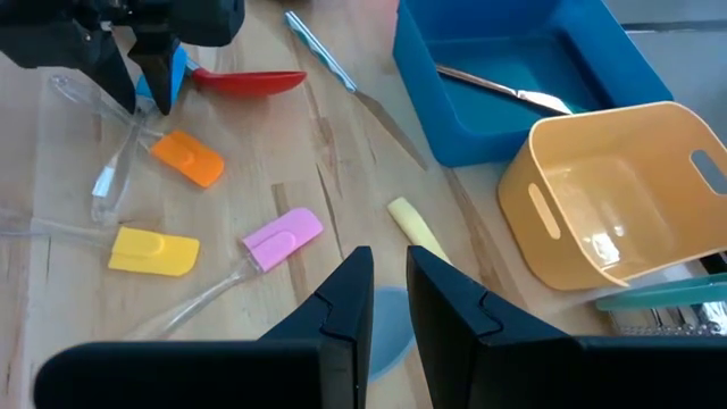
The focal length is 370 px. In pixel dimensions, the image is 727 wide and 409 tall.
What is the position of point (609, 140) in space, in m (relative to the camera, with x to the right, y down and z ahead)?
(0.253, -0.063, 0.375)

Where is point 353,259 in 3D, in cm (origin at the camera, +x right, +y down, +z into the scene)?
(-0.2, 1.5, 9.5)

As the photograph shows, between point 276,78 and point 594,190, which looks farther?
point 594,190

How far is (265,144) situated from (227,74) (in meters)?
0.090

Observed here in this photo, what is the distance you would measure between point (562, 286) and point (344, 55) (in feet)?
1.033

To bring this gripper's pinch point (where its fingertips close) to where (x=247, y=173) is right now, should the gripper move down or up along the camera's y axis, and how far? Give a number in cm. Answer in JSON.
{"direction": "up", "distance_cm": 4.3}

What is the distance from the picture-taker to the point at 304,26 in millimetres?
400

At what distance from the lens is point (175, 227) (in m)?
0.291

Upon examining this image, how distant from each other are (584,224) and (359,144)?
23.6 centimetres

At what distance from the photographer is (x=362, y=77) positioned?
39.7 cm

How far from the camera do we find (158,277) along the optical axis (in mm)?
273

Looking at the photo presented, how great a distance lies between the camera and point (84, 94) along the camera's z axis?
0.326 meters

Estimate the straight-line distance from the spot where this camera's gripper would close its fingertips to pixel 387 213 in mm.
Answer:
224

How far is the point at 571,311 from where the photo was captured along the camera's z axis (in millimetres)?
322

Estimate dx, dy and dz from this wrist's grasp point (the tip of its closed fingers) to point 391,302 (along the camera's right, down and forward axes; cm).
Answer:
(1.1, 5.8, 16.9)

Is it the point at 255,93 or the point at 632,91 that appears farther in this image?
the point at 632,91

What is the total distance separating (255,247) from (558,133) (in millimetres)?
279

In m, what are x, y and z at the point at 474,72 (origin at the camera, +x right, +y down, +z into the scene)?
(0.131, -0.151, 0.431)

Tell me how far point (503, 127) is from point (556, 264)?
170mm

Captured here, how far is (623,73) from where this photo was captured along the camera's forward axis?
0.415m

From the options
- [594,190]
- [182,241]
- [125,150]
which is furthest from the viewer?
[594,190]

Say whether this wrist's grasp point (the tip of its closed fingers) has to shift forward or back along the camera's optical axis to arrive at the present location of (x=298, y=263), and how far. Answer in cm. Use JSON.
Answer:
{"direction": "forward", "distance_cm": 18.9}

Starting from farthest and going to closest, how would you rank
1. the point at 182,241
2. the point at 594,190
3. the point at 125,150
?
the point at 594,190 > the point at 125,150 > the point at 182,241

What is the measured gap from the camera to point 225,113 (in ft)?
1.134

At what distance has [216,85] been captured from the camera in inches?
13.52

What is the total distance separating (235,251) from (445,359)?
9.67 inches

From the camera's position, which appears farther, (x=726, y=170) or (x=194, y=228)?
(x=726, y=170)
